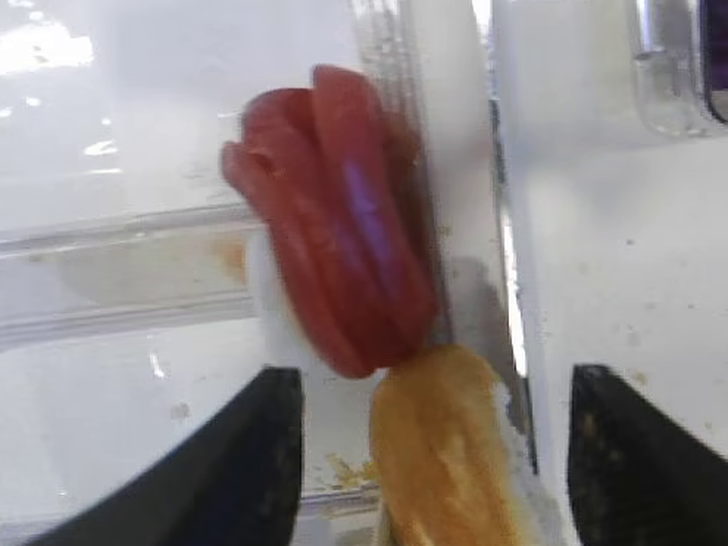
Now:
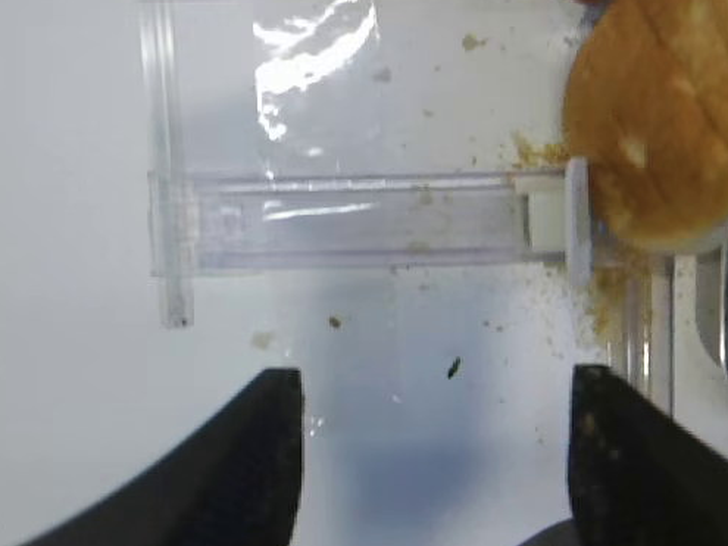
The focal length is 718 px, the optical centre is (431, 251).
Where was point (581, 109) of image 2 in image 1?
[382, 463]
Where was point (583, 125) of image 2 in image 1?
[385, 480]
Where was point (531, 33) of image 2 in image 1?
hidden
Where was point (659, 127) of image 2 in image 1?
[442, 534]
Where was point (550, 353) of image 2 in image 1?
out of view
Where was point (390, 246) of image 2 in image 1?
out of view
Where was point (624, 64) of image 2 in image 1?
[407, 448]
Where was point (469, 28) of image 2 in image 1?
[266, 360]
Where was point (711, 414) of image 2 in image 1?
out of view
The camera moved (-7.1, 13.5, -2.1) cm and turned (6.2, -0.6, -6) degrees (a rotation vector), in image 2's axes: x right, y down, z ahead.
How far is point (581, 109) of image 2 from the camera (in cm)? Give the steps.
Same point in image 1: (382, 463)
Lens distortion: small
With the camera's turn undone = (382, 463) rotated by (-6.2, 0.6, 6) degrees = (361, 544)
Disparity in y = 544 - 109 = 435 px
Pixels from centre = 544 - 251 = 293 px
Depth = (focal length × move down - pixels from centre × move ahead) / disparity = (718 × 13.5 - 293 × (-2.1)) / 435 = (9693 - (-615.3)) / 435 = 10308.3 / 435 = 23.7 cm
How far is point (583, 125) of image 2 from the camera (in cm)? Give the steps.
Same point in image 1: (385, 480)
Lens distortion: small
With the camera's turn undone = (385, 480) rotated by (-6.2, 0.6, 6) degrees = (362, 563)
Disparity in y = 563 - 125 = 438 px
Pixels from centre = 563 - 251 = 312 px
Depth = (focal length × move down - pixels from centre × move ahead) / disparity = (718 × 13.5 - 312 × (-2.1)) / 438 = (9693 - (-655.2)) / 438 = 10348.2 / 438 = 23.6 cm
